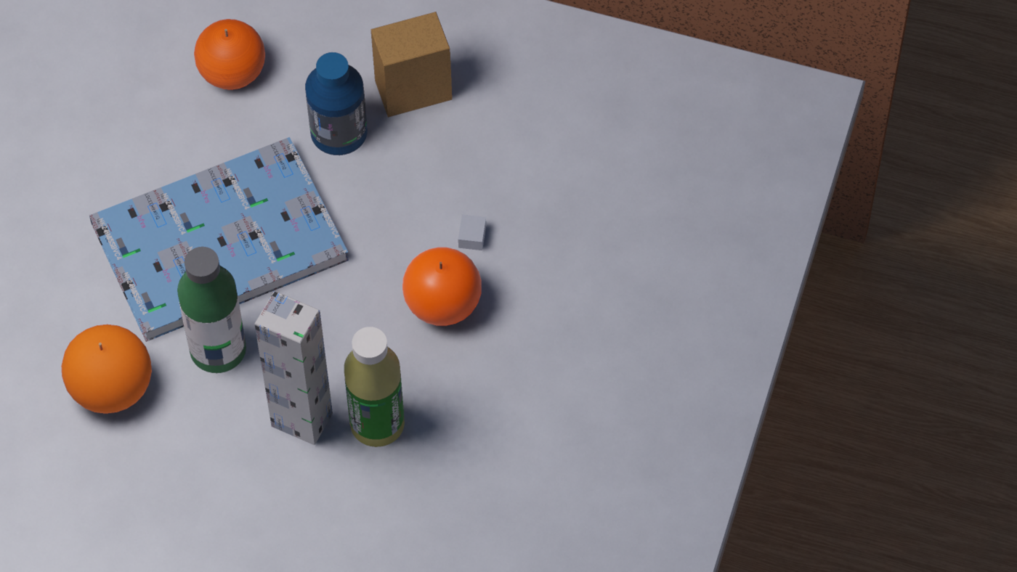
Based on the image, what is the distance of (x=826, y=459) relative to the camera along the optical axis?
136.20 inches

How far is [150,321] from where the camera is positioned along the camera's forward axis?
2832mm

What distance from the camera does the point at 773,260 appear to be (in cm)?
287.8

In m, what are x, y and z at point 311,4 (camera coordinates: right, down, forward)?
(-0.192, -0.274, 3.022)

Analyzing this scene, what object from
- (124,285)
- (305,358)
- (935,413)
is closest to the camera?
(305,358)

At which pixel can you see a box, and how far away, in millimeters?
(412, 64), 2892 millimeters

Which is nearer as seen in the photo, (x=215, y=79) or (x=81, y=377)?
(x=81, y=377)

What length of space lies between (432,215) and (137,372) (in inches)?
12.95

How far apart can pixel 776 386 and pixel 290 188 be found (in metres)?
0.815

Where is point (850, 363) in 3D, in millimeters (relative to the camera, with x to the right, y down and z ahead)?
(387, 88, 3519)

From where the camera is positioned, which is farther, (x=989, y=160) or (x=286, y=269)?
(x=989, y=160)

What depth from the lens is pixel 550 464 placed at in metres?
2.777

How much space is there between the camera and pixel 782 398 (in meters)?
3.497

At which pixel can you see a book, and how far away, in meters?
(226, 216), 2.886 meters

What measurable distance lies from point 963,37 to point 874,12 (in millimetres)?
561

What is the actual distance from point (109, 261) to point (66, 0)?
0.301m

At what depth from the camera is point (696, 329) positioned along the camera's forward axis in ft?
9.327

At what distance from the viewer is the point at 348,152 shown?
293.5 centimetres

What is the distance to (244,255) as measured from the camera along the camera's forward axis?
2.865 metres
